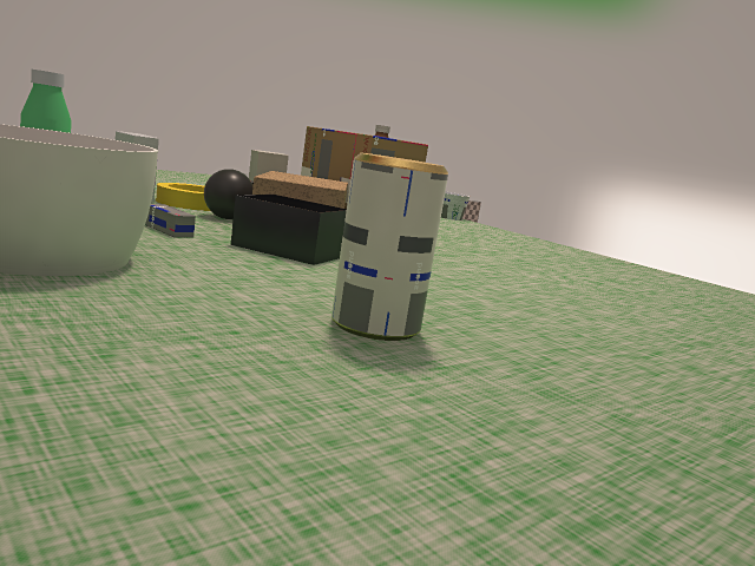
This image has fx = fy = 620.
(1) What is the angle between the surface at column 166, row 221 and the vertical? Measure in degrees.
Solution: 0
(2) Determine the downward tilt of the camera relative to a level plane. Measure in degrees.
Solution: 13
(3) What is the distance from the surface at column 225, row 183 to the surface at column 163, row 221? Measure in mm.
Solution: 143
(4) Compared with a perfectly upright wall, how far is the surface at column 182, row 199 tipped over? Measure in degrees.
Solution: 0
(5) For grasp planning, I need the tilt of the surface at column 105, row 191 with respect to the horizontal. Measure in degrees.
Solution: 85
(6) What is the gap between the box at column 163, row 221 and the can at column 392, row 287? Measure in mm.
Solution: 274
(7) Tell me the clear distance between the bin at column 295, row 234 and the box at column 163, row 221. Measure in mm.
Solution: 43
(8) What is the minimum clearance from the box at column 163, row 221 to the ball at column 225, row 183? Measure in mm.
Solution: 93
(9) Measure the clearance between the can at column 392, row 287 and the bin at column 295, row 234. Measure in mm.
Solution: 163
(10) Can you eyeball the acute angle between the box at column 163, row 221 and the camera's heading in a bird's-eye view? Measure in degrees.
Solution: 48
